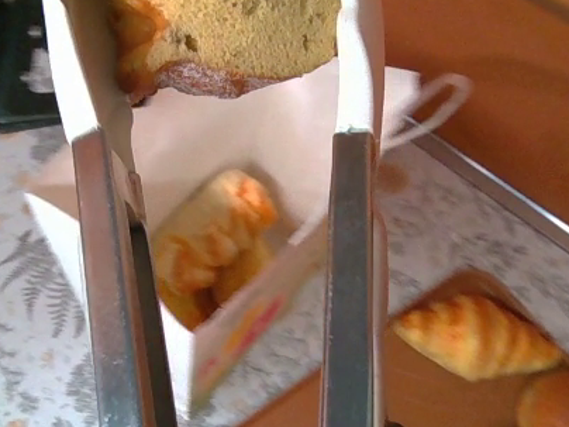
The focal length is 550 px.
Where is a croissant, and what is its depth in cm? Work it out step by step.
Pixel: (468, 334)
Edge pixels: (457, 374), (499, 304)
Size in the image = √((499 − 457)² + (374 − 304)²) = 82 px
Actual size ≈ 7.7 cm
Distance = focal length × actual size / size in the image = 550 × 7.7 / 82 = 51.6 cm
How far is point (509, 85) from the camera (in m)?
0.559
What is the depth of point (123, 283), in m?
0.088
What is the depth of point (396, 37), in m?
0.613
